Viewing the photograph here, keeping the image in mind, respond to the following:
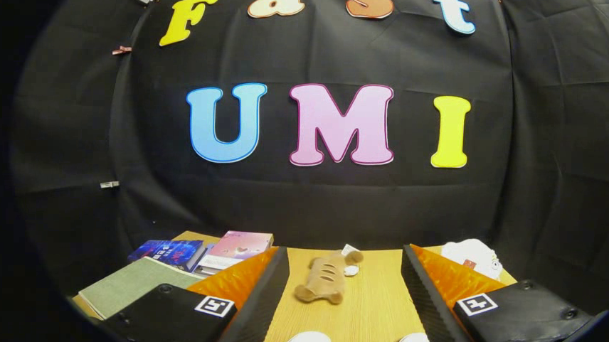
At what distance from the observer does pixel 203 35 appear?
747 mm

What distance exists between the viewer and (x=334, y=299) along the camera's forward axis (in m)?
0.47

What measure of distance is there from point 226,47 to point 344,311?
1025mm

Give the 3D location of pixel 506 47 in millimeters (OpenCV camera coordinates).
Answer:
(868, -628, 594)

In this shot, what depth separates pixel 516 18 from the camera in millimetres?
485

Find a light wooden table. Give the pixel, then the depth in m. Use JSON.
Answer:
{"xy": [368, 316], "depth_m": 0.411}

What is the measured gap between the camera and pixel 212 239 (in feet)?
2.88

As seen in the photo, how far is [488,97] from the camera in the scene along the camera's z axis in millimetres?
665

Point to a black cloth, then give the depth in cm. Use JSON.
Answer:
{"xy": [343, 202], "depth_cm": 80.6}

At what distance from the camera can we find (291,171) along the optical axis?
812 millimetres

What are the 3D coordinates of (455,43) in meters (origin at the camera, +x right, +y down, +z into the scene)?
(0.568, -0.578, 0.638)

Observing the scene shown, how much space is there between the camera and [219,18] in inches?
28.47

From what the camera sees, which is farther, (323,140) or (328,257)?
(323,140)

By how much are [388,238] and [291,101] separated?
67.2 cm

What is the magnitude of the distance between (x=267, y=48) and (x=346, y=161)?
1.802 ft

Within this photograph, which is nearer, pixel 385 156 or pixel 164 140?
pixel 385 156

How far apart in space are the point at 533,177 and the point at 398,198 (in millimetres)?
595

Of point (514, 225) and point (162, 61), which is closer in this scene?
point (514, 225)

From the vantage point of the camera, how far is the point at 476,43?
0.62 m
